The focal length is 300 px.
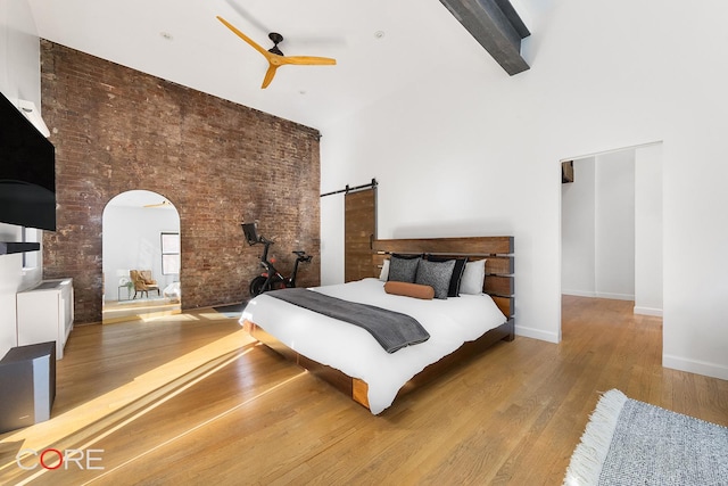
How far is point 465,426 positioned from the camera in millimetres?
1837

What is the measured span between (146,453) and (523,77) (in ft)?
15.8

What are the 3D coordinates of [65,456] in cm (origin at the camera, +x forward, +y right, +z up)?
(160, -160, -115)

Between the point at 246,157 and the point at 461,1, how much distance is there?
14.2ft

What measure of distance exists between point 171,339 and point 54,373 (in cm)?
139

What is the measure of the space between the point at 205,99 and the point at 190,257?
2.72 m

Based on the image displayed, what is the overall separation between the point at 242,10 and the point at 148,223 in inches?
139

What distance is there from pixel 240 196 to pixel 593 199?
6998 millimetres

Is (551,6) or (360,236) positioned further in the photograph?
(360,236)

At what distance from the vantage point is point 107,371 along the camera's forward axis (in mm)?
2629

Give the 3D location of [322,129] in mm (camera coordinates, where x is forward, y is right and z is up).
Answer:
(6578, -918, 2514)

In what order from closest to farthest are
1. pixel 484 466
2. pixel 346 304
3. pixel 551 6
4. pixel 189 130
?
1. pixel 484 466
2. pixel 346 304
3. pixel 551 6
4. pixel 189 130

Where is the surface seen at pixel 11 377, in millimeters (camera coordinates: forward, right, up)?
(1789, -2116, -807)

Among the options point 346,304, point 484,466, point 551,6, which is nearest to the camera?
point 484,466

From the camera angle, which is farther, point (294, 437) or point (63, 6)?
point (63, 6)

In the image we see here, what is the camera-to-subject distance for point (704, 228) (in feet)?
8.19

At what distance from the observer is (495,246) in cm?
353

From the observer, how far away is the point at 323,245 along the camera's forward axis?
6.61 metres

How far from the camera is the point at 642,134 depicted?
2795 millimetres

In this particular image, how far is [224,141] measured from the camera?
5.31m

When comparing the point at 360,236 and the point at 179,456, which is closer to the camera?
the point at 179,456

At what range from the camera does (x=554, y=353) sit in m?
3.00

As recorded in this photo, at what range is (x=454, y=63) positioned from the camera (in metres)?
4.08
